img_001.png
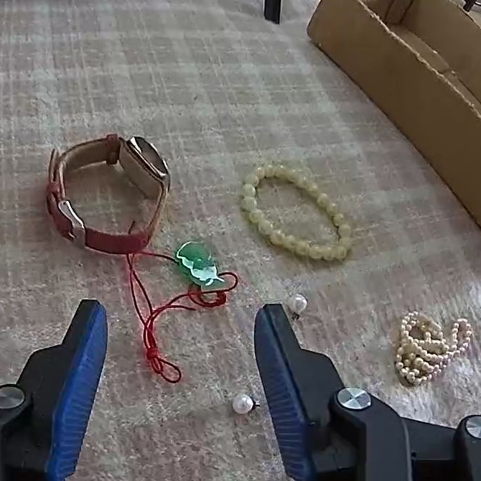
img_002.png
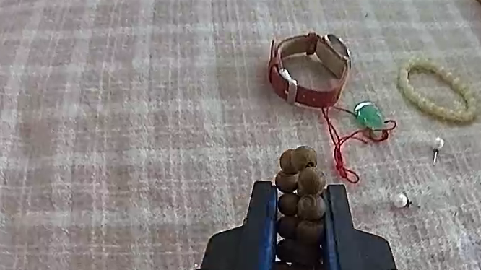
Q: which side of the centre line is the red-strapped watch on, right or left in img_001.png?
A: Left.
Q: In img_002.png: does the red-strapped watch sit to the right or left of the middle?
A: Right.
